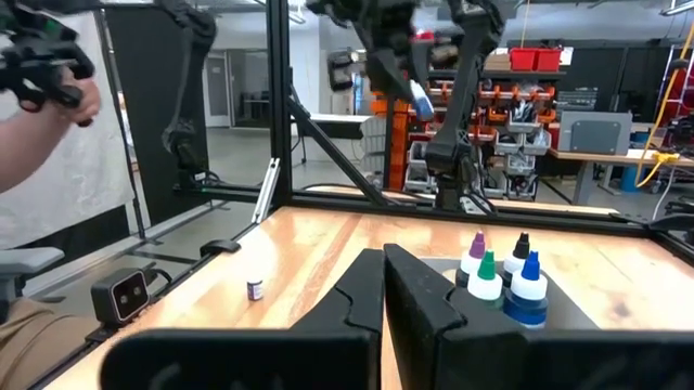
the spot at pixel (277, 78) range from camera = 0.70 meters.
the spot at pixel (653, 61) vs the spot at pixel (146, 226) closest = The spot at pixel (146, 226).
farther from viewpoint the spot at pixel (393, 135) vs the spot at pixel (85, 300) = The spot at pixel (393, 135).
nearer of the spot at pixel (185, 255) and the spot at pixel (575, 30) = The spot at pixel (185, 255).
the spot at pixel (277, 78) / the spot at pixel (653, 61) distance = 4.22 meters.
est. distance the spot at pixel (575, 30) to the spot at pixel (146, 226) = 4.81 meters.
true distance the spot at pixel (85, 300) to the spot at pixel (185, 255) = 0.59 meters.
